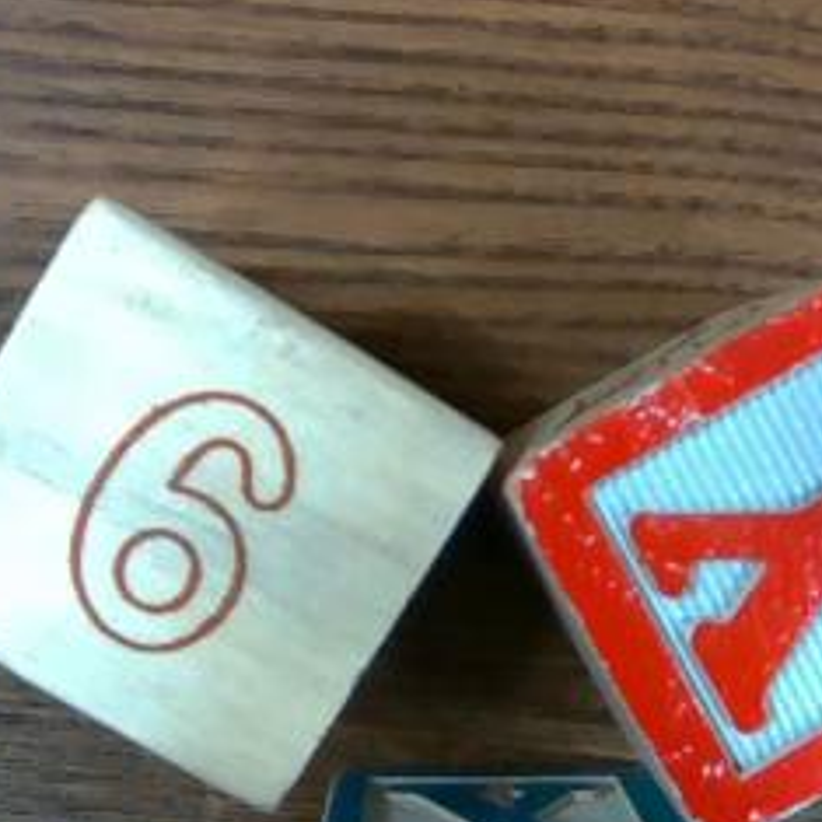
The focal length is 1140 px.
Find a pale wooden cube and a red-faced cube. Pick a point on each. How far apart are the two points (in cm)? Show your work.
Pale wooden cube: pixel (201, 484), depth: about 7.3 cm
Red-faced cube: pixel (760, 501), depth: about 7.6 cm
Difference in the image plane: about 3.7 cm
Depth difference = 7.6 - 7.3 = 0.3 cm
Distance = sqrt(difference in the image plane^2 + depth difference^2) = sqrt(3.7^2 + 0.3^2) = 3.7 cm
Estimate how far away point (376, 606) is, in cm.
7.4
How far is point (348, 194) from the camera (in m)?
0.100
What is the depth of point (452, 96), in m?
0.100
